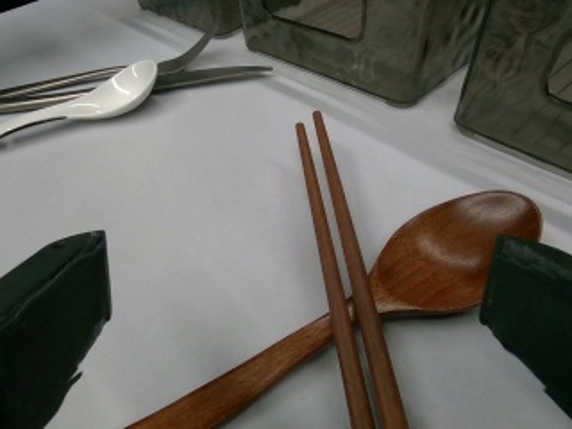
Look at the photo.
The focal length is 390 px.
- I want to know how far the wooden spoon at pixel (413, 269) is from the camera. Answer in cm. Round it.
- 15 cm
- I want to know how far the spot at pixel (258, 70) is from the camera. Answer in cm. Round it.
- 27 cm
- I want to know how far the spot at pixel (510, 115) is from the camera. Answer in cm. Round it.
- 19 cm
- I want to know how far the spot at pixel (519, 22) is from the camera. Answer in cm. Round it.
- 16 cm
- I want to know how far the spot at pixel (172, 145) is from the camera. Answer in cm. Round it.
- 23 cm
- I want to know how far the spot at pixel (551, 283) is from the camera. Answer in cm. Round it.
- 7 cm
